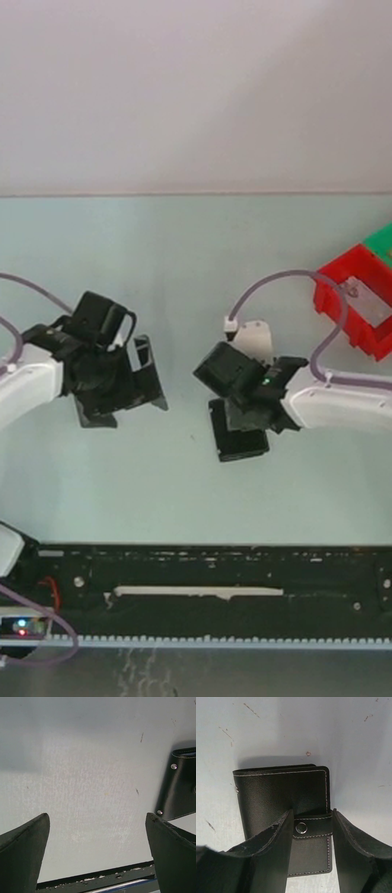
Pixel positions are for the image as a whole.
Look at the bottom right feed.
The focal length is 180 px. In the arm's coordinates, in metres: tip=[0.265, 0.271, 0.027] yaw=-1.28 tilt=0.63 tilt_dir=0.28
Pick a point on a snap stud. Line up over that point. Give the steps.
Snap stud: at (301, 828)
Going straight down, the gripper lands at: (312, 813)
Offset right in the picture: about -0.009 m
Offset up in the picture: about -0.013 m
Picture right, in the arm's axes = (cos(yaw), sin(yaw)) = (cos(-1.28), sin(-1.28)) = (0.287, -0.958)
Picture up, in the arm's axes = (-sin(yaw), cos(yaw)) = (0.958, 0.287)
Move = offset right * picture right + offset up * picture up = -0.009 * (0.287, -0.958) + (-0.013) * (0.958, 0.287) = (-0.015, 0.005) m
Goal = tip + move = (0.265, 0.271) + (-0.015, 0.005) = (0.250, 0.276) m
Distance to move = sqrt((-0.015)^2 + 0.005^2) = 0.016 m
Lined up before the move (within 0.02 m)? 0.016 < 0.02, so yes
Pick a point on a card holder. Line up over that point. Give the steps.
Card holder: at (278, 795)
Going straight down, the gripper lands at: (312, 813)
Offset right in the picture: about -0.028 m
Offset up in the picture: about 0.017 m
Picture right, in the arm's axes = (cos(yaw), sin(yaw)) = (cos(-1.28), sin(-1.28)) = (0.287, -0.958)
Picture up, in the arm's axes = (-sin(yaw), cos(yaw)) = (0.958, 0.287)
Move = offset right * picture right + offset up * picture up = -0.028 * (0.287, -0.958) + 0.017 * (0.958, 0.287) = (0.008, 0.032) m
Goal = tip + move = (0.265, 0.271) + (0.008, 0.032) = (0.273, 0.303) m
Distance to move = sqrt(0.008^2 + 0.032^2) = 0.033 m
Lined up before the move (within 0.02 m)? 0.033 >= 0.02, so no
